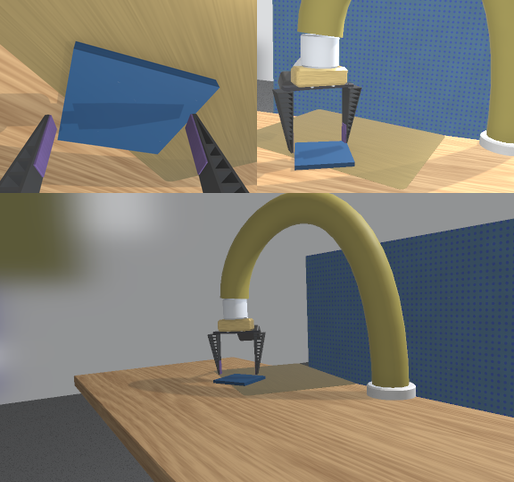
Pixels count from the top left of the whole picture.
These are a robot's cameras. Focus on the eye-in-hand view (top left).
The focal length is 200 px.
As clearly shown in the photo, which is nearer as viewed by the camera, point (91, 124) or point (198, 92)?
point (198, 92)

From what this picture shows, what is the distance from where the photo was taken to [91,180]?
0.786 feet

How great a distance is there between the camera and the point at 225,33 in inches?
4.07

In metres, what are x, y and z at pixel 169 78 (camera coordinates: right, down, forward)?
(0.024, -0.010, 0.115)

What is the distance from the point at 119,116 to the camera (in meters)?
0.139

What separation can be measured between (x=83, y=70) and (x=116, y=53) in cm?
2.0

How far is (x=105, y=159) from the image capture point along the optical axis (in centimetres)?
20.1

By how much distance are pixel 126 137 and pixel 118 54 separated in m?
0.075

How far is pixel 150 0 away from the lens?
9.0cm

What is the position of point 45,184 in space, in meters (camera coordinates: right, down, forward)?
(-0.102, 0.107, 0.243)

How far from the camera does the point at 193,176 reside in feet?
0.792

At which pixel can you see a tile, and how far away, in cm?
(128, 100), 12.8 cm

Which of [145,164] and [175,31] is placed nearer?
[175,31]

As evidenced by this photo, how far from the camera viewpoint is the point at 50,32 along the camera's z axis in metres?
0.100

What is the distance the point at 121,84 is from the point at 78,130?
2.28 inches

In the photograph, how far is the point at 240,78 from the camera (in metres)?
0.127

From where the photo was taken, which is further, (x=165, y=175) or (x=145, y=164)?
(x=165, y=175)
